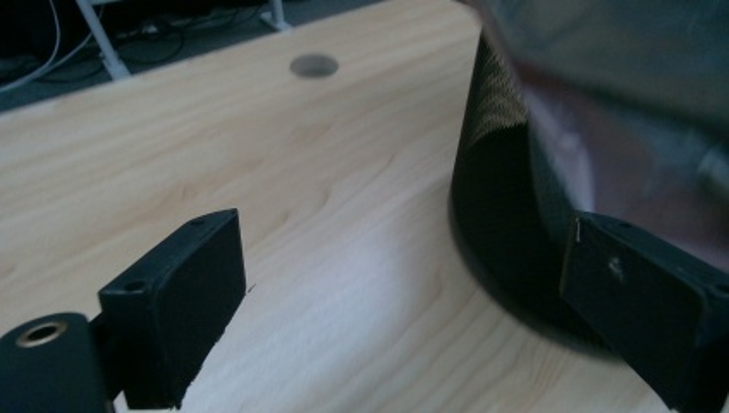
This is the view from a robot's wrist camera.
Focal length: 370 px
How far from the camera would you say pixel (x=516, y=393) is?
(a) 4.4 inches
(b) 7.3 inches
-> b
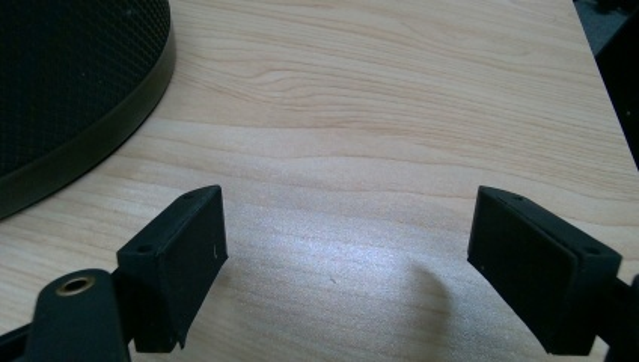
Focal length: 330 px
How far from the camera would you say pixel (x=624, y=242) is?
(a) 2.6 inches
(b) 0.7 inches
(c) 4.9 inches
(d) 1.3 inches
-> c
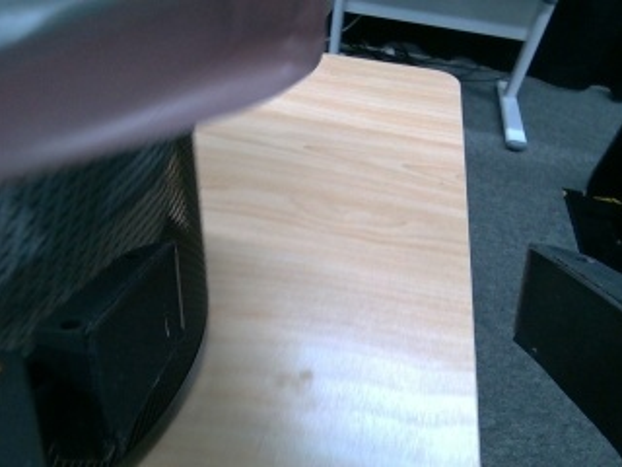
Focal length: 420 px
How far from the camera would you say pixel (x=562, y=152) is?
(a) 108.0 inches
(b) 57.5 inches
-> b
